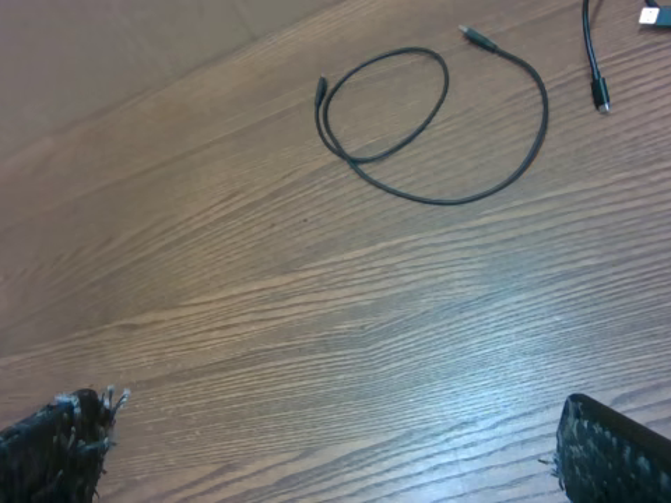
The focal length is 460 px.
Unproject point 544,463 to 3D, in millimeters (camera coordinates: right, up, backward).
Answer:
(139, -141, -299)

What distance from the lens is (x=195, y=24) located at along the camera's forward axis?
0.609m

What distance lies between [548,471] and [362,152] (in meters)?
0.324

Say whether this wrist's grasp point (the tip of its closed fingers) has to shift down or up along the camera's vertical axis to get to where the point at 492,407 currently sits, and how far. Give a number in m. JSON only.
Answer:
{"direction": "down", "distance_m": 0.078}

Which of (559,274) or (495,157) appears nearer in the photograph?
(559,274)

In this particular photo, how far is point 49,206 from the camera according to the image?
0.648 meters

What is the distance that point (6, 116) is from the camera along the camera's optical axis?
70.2 centimetres

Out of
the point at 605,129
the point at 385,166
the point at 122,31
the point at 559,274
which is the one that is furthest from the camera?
the point at 122,31

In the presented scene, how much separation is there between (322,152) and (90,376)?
1.127ft

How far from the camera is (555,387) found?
31.5 cm

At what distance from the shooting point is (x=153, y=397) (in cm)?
44.1

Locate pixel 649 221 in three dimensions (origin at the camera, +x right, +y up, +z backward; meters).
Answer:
(0.238, 0.023, -0.338)

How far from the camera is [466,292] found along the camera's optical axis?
369 mm

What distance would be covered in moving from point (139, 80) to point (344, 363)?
1.788 ft

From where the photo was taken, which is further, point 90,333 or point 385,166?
point 90,333

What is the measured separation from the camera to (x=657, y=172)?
1.152 feet

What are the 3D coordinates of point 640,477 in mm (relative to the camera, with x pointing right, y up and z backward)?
(48, -36, -71)

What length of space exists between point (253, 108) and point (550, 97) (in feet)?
1.119

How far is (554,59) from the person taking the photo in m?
0.432

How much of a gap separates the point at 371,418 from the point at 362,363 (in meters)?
0.043

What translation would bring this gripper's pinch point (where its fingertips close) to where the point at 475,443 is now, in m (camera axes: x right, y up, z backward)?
(0.099, -0.102, -0.224)

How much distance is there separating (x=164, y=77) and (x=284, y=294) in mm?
435

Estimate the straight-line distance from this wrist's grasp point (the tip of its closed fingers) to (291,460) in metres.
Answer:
0.303

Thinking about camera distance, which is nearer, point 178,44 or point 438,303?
point 438,303

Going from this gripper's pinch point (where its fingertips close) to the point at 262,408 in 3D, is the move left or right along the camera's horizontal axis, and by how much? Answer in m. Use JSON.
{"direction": "left", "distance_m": 0.064}

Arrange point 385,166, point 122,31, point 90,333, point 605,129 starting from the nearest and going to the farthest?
point 605,129 → point 385,166 → point 90,333 → point 122,31

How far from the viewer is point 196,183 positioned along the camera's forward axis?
1.803ft
